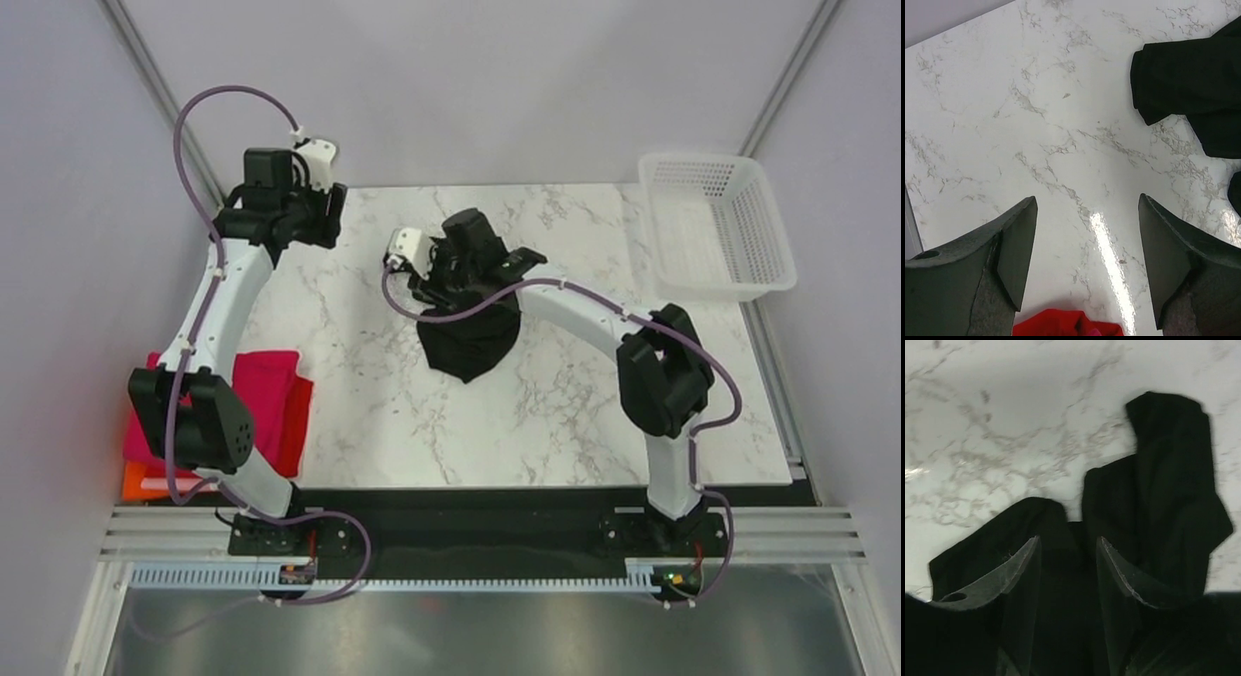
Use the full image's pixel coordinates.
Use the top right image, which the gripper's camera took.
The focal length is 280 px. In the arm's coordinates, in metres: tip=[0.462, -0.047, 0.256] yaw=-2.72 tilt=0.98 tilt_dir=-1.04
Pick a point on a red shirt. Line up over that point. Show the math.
Red shirt: pixel (1065, 325)
Spot straight below the gripper: (1117, 197)
Offset right in the image ≈ -0.064 m
Offset up in the image ≈ -0.162 m
Image right, in the arm's axes = (cos(yaw), sin(yaw)) = (cos(-2.72), sin(-2.72)) = (-0.912, -0.409)
Image up, in the arm's axes = (-sin(yaw), cos(yaw)) = (0.409, -0.912)
Move = offset right × image right + offset up × image up = -0.064 × (-0.912, -0.409) + (-0.162) × (0.409, -0.912) = (-0.008, 0.174) m
New position = tip + move = (0.462, -0.047) + (-0.008, 0.174) = (0.454, 0.127) m
Distance to move = √((-0.008)² + 0.174²) = 0.174 m
Lined up to begin with (within 0.02 m)? 0.174 ≥ 0.02, so no
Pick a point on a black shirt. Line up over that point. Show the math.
Black shirt: pixel (1225, 92)
Spot straight below the gripper: (1117, 197)
Offset right in the image ≈ 0.143 m
Offset up in the image ≈ 0.134 m
Image right, in the arm's axes = (cos(yaw), sin(yaw)) = (cos(-2.72), sin(-2.72)) = (-0.912, -0.409)
Image up, in the arm's axes = (-sin(yaw), cos(yaw)) = (0.409, -0.912)
Move = offset right × image right + offset up × image up = 0.143 × (-0.912, -0.409) + 0.134 × (0.409, -0.912) = (-0.076, -0.181) m
New position = tip + move = (0.462, -0.047) + (-0.076, -0.181) = (0.386, -0.228) m
Distance to move = √((-0.076)² + (-0.181)²) = 0.196 m
Lined up to begin with (within 0.02 m)? 0.196 ≥ 0.02, so no
